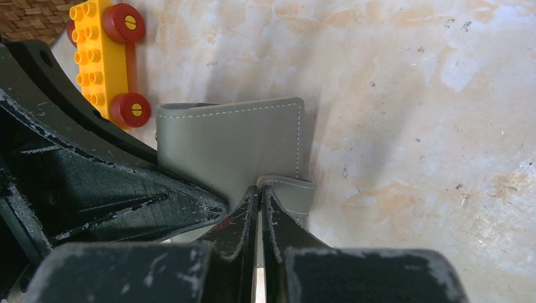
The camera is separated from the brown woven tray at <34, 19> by 235 mm.
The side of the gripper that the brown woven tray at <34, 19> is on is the left.
